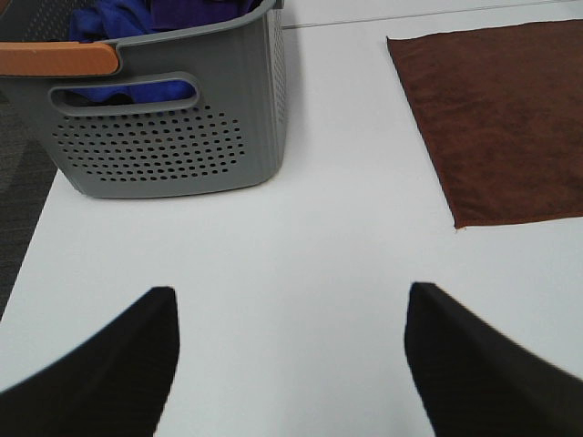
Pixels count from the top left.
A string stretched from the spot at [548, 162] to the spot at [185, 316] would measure 39.9 centimeters.
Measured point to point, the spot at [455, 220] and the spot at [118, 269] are 32.6 centimeters apart.
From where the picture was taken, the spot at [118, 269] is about 43.0 centimeters away.
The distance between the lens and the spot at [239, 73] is 34.7 centimeters.
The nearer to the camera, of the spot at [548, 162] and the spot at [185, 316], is the spot at [185, 316].
